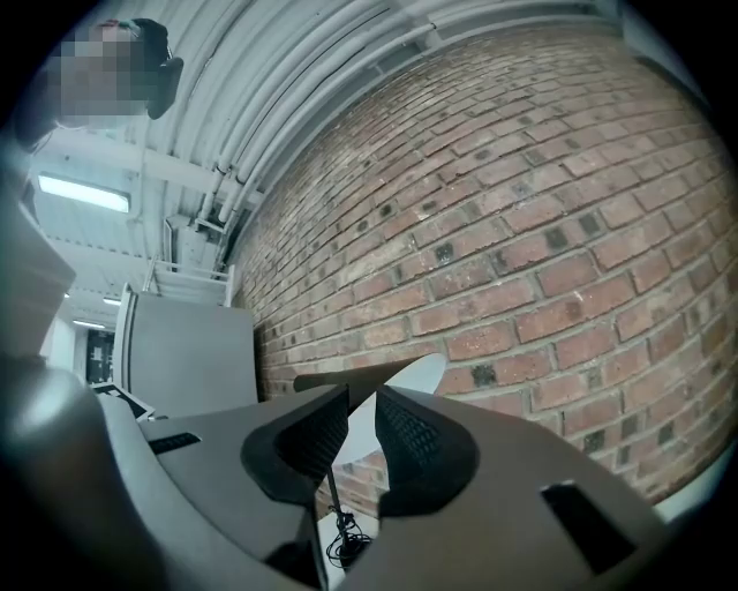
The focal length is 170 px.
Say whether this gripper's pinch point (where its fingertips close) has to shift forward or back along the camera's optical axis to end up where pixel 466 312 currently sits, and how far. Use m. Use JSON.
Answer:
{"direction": "forward", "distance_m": 0.179}

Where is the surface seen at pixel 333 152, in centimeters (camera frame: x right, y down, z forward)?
(-15.8, -65.5, 66.0)

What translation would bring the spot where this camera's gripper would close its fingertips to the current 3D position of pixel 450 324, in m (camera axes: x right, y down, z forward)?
(0.157, 0.000, 0.193)

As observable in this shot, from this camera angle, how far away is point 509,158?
253 mm

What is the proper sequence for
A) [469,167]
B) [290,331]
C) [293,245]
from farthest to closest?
1. [293,245]
2. [290,331]
3. [469,167]

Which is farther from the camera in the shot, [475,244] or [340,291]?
[340,291]

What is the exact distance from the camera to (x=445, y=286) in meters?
0.315

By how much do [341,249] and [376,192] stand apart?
197 mm

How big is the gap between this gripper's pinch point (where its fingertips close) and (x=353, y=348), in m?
0.328

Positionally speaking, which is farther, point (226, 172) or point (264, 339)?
point (226, 172)

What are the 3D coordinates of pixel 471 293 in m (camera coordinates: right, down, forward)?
(0.183, -0.004, 0.285)

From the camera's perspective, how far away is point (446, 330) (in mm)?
302

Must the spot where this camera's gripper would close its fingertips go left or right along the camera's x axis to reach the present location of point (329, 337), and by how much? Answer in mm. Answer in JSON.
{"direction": "left", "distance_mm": 105}

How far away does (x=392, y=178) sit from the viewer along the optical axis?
0.433 meters

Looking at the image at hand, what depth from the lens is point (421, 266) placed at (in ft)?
1.153

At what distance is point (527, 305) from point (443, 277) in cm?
15.7

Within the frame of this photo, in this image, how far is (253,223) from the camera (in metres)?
1.256

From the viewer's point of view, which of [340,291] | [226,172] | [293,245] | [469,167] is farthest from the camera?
[226,172]

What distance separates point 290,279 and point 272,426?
26.98 inches

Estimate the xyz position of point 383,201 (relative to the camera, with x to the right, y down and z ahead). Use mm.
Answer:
(41, -257, 439)

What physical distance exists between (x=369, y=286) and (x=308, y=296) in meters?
0.254

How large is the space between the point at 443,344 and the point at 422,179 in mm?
385

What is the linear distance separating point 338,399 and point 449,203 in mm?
400

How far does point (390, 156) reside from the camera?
0.450m

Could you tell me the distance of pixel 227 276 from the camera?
107.8 cm

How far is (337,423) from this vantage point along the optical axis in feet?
0.281

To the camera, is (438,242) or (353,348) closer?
(438,242)
